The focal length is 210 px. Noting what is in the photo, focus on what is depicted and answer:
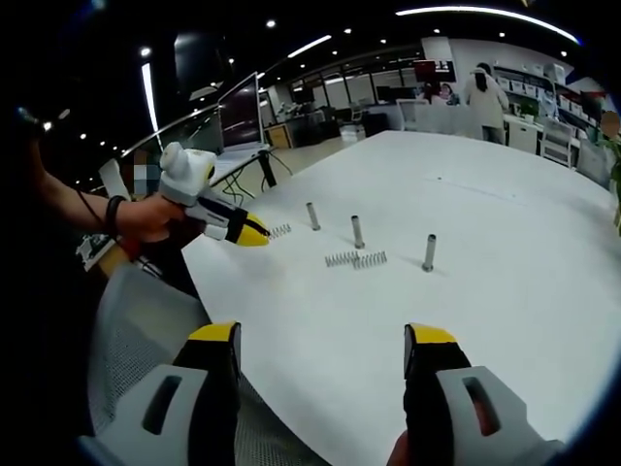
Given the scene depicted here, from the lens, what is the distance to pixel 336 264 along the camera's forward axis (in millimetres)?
318

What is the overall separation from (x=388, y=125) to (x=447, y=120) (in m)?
3.435

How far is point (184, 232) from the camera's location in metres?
0.256

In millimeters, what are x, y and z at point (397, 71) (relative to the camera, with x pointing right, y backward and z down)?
(2060, -3761, -4342)

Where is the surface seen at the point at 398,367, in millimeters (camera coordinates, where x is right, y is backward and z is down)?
(83, -171, 135)

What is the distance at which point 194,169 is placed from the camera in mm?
211

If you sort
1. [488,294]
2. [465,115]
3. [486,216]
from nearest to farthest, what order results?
1. [488,294]
2. [486,216]
3. [465,115]

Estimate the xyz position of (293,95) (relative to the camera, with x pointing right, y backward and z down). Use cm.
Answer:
(-71.7, -486.7, -408.0)

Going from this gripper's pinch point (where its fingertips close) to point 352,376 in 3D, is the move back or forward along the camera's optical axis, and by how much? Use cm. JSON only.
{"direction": "forward", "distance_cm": 5.3}

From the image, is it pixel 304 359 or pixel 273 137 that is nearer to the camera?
pixel 304 359

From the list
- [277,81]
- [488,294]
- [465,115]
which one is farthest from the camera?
[277,81]

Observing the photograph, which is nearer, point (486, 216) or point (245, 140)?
point (486, 216)

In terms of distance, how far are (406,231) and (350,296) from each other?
160 mm

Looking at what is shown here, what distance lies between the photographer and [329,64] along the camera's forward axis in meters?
4.287

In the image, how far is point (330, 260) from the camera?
329mm

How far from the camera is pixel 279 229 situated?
447mm

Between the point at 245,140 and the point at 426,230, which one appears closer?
the point at 426,230

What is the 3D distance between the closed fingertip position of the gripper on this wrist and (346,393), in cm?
10.7

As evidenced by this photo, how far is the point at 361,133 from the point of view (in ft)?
14.852

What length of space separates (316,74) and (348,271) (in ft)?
20.928

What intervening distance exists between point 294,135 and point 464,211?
16.450 feet

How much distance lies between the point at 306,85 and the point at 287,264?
249.28 inches

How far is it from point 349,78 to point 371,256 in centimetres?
607.8

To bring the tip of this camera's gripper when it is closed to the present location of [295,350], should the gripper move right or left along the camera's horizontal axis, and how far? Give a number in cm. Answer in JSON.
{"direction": "left", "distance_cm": 3.2}

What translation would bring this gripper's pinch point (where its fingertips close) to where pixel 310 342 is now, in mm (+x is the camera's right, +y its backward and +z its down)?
(-13, -98, 64)

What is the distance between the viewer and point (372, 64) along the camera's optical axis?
12.846ft

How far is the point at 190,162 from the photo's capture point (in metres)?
0.206
